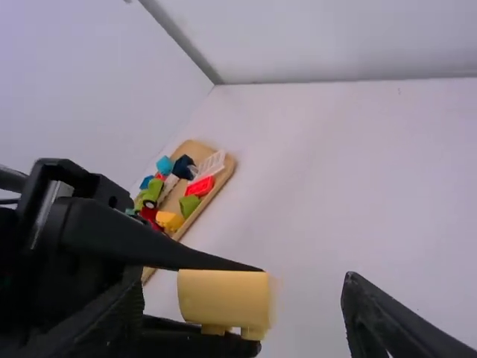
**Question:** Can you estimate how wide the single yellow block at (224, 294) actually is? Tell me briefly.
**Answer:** 3.3 cm or so.

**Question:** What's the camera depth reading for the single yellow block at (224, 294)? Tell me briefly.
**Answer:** Depth: 10.3 cm.

